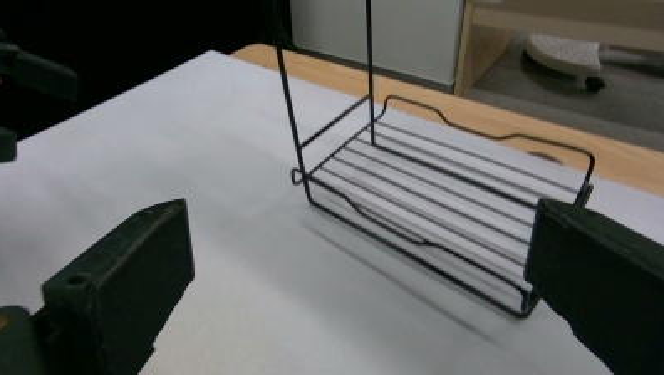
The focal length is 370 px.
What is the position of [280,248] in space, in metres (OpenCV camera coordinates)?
(-0.044, 0.052, 0.311)

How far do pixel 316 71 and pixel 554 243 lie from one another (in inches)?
21.88

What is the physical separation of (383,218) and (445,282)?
7.8 cm

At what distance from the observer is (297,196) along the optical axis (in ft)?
1.168

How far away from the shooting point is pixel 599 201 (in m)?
0.315

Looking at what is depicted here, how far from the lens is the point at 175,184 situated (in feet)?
1.269

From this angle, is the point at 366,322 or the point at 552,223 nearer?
the point at 552,223

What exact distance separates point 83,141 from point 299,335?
0.410 m

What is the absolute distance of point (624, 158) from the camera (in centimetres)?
37.4

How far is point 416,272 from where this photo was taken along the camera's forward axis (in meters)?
0.283

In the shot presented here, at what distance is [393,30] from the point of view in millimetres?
1541

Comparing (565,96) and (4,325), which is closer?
(4,325)

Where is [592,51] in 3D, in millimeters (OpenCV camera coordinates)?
(1099, -577, 1547)

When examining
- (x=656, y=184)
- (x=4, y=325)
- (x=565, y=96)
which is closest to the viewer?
(x=4, y=325)

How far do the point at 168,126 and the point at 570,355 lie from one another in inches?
18.85

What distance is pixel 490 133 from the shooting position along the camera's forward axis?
427 millimetres

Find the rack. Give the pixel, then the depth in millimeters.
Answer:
(448, 195), 338 millimeters

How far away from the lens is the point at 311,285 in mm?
282
